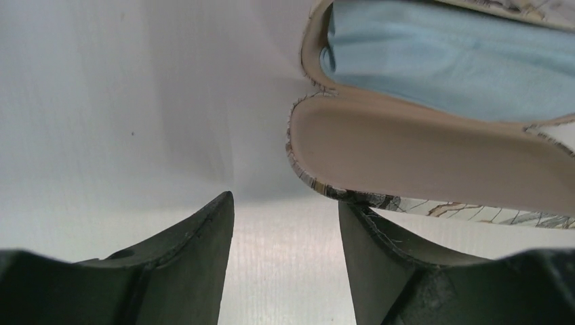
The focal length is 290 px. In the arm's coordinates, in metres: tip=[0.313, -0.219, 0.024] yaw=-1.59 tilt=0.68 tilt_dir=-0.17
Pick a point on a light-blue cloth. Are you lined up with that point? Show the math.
Light-blue cloth: at (480, 66)
Where the gripper would land if lowered straight down: (282, 190)
Error right in the picture: about 0.087 m
Error up in the picture: about 0.064 m
Picture right, in the arm's axes = (cos(yaw), sin(yaw)) = (cos(-1.59), sin(-1.59)) = (-0.019, -1.000)
Picture up, in the arm's axes = (-sin(yaw), cos(yaw)) = (1.000, -0.019)
Move = error right * picture right + error up * picture up = 0.087 * (-0.019, -1.000) + 0.064 * (1.000, -0.019) = (0.062, -0.088) m
Target = tip + move = (0.313, -0.219) + (0.062, -0.088) = (0.375, -0.307) m
Distance to move = sqrt(0.062^2 + (-0.088)^2) = 0.108 m
Lined up (within 0.02 m)? 0.108 >= 0.02, so no
